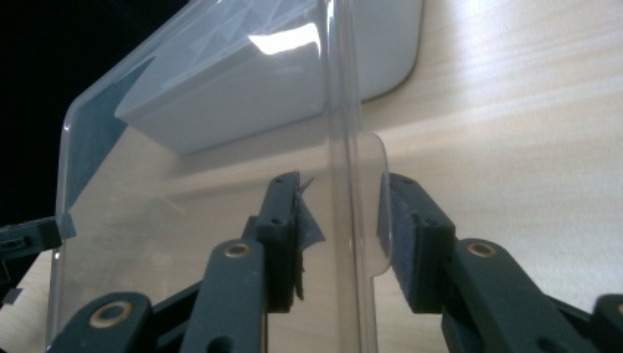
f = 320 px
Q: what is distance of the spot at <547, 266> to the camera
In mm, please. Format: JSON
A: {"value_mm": 126}
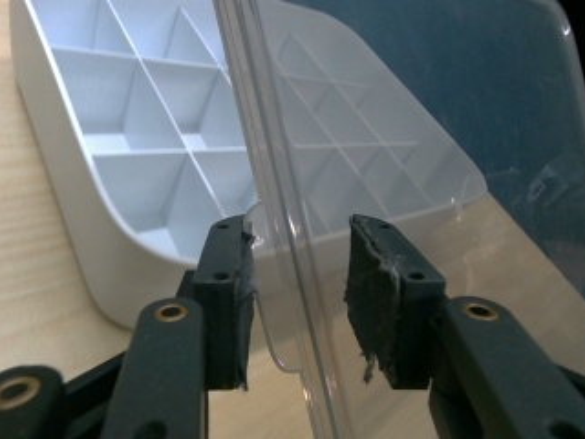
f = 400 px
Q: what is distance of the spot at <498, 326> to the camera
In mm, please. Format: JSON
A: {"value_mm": 68}
